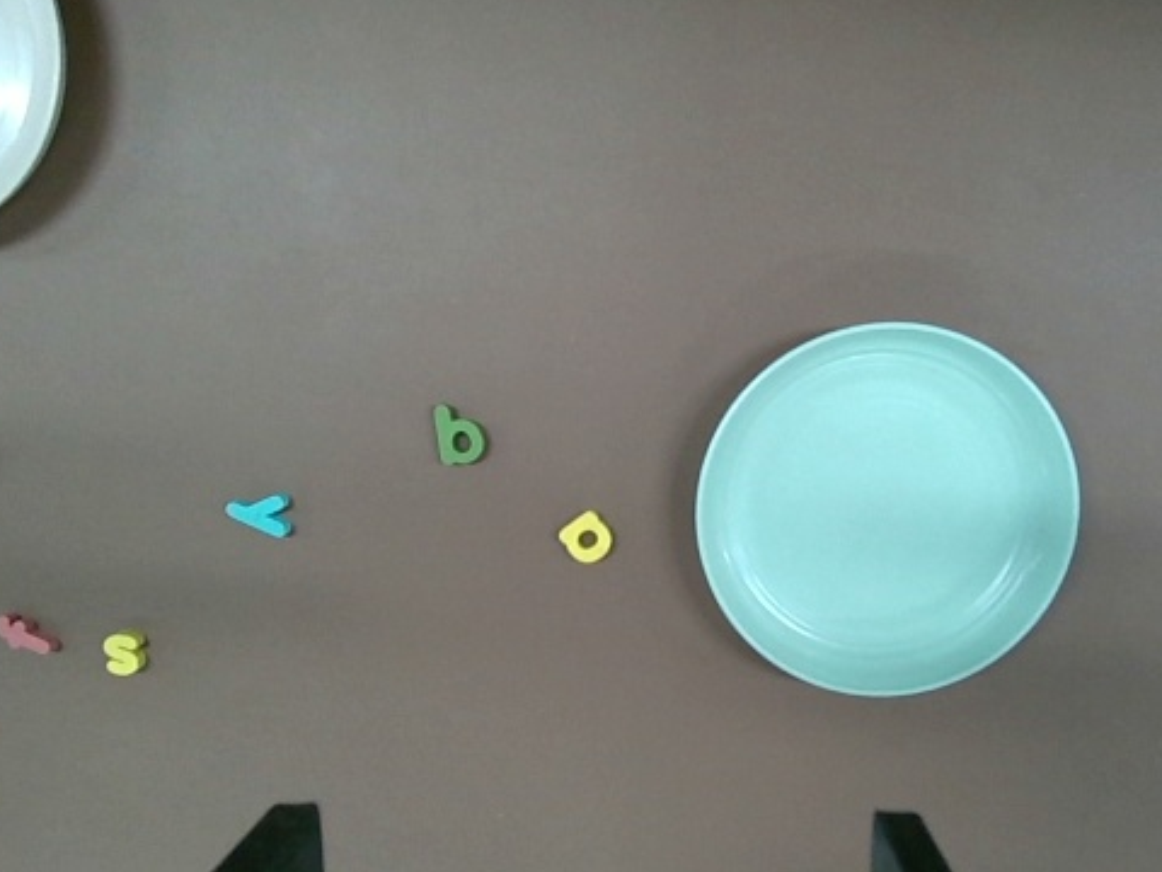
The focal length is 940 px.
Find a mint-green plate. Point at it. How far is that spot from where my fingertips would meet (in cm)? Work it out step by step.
Where the fingertips would meet: at (605, 832), depth: about 16.4 cm
Mint-green plate: at (889, 517), depth: about 50.6 cm
Forward = object depth - fingertip depth = 50.6 - 16.4 = 34.2 cm
Right of the fingertips: about 13.1 cm
Down from the fingertips: about -4.6 cm
Straight-line distance = sqrt(forward^2 + right^2 + down^2) = sqrt(34.2^2 + 13.1^2 + (-4.6)^2) = 36.9 cm
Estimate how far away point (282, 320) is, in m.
0.505
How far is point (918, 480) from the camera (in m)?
0.502
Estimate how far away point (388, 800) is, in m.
0.555
